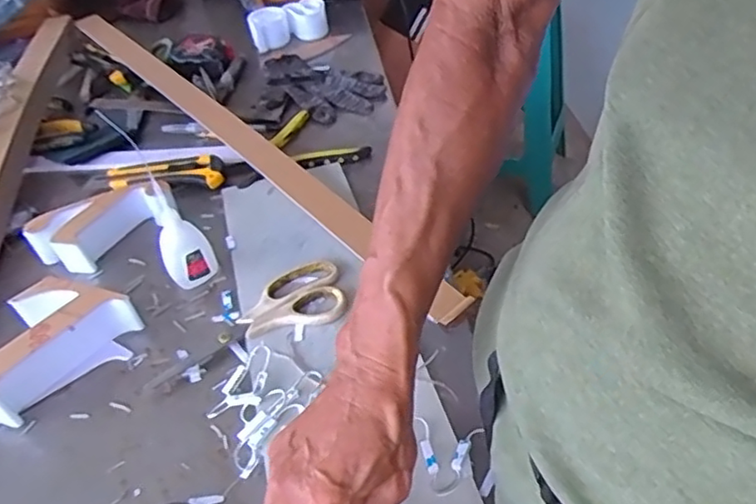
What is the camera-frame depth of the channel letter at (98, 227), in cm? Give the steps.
Edges: (37, 256), (173, 197)
Real size parallel to the image plane ≈ 15.5 cm
Apparent size = √((173 − 37)² + (256 − 197)²) = 148 px
Focal length ≈ 620 px
Depth = focal length × real size ÷ apparent size = 620 × 15.5 ÷ 148 = 64.9 cm
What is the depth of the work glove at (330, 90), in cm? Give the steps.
Edges: (265, 71), (386, 99)
Real size parallel to the image plane ≈ 17.7 cm
Apparent size = √((386 − 265)² + (99 − 71)²) = 124 px
Depth = focal length × real size ÷ apparent size = 620 × 17.7 ÷ 124 = 88.5 cm
